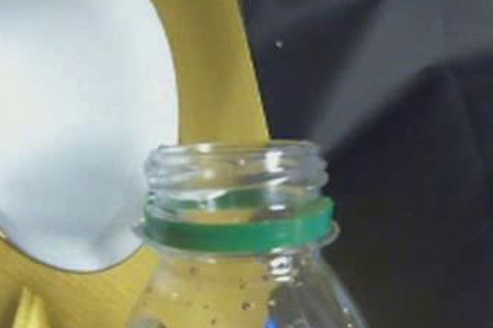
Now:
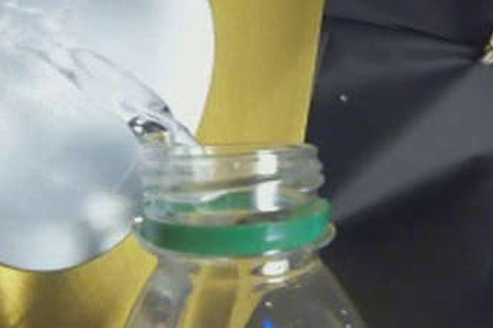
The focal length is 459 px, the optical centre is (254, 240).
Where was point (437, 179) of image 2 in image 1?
[396, 98]
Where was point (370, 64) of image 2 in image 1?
[292, 6]
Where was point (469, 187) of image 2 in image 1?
[430, 98]
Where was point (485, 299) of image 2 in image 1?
[484, 203]
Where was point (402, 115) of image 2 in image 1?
[340, 45]
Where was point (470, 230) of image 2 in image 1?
[446, 139]
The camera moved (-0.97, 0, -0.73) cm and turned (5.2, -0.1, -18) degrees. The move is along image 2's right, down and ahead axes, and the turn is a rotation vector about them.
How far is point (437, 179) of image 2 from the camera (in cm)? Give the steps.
Match in image 1: (396, 98)
Lens distortion: too large to triangulate
Depth ≈ 55.8 cm
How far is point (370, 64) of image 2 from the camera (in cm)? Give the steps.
Match in image 1: (292, 6)
Lens distortion: too large to triangulate
Depth ≈ 64.4 cm
